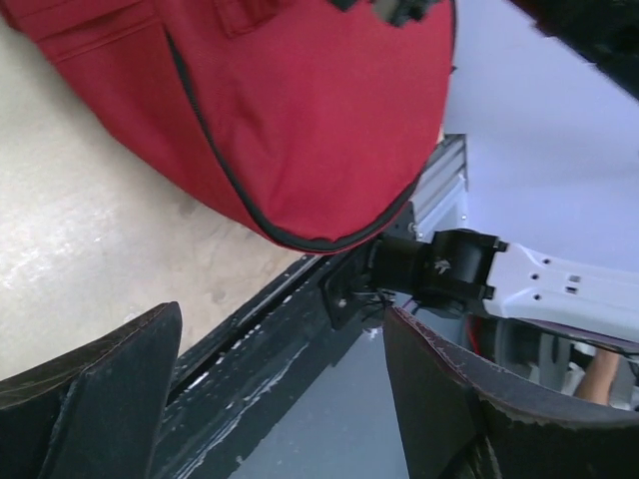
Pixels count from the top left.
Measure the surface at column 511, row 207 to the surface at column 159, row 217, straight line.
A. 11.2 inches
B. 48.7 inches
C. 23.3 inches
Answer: C
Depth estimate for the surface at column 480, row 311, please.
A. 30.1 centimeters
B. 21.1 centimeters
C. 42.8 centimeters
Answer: C
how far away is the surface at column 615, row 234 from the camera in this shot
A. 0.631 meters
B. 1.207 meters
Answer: A
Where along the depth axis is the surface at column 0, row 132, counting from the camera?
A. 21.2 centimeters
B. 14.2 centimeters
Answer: A
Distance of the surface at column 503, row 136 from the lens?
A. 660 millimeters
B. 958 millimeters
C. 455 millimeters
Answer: A
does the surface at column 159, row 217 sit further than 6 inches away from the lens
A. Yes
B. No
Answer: A
